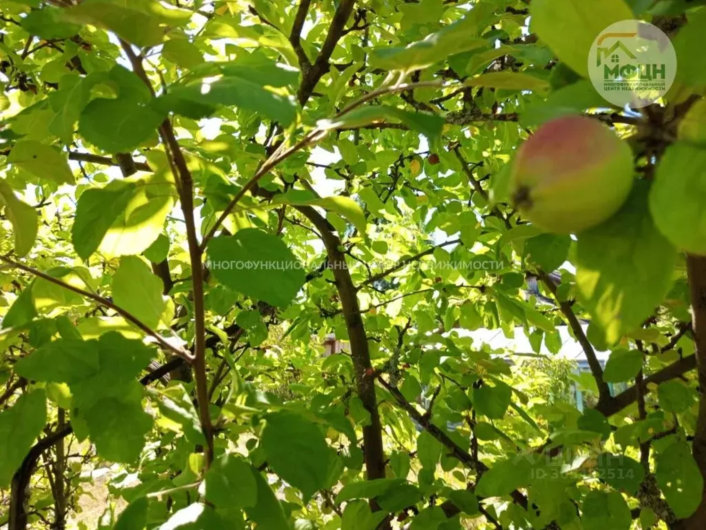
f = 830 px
Q1. dist the green leaf at 624,268 to the spot at 294,448 in centimetres? A rough figure will do. Use a full sentence.
A1. Taking depth into account, the green leaf at 624,268 and the spot at 294,448 are 22 cm apart.

Q2. The spot at 619,181 is how far from the camera in centimetres? A rough figure will do. Use a full sentence.
A2. From where the picture was taken, the spot at 619,181 is about 31 cm away.

Q3. Which is closer to where the photo was taken from, the green leaf at 624,268 or the spot at 294,448? Use a full sentence.
A3. Between the green leaf at 624,268 and the spot at 294,448, the one closer to the camera is the green leaf at 624,268.

Q4. Work out how far the green unripe fruit at 570,175 is from the camera's viewpoint. (in centimetres) A rough figure will do. Use a full sentence.
A4. The depth of the green unripe fruit at 570,175 is 31 cm.

Q5. Please report the distance between the lens and the spot at 604,317. (in centimetres) A rough figure will do. Use a full sentence.
A5. Seen from the camera, the spot at 604,317 lies at a depth of 32 cm.

Q6. Where along the depth axis is the spot at 556,36, counting from the camera in centimetres? A rough figure will do. Tell me briefly.
A6. The spot at 556,36 sits 33 cm from the camera.

Q7. How far apart, point to point, are the green unripe fruit at 570,175 and the spot at 604,317 in centimetres? A rough figure will do. Use a full sentence.
A7. The distance of the green unripe fruit at 570,175 from the spot at 604,317 is about 6 cm.

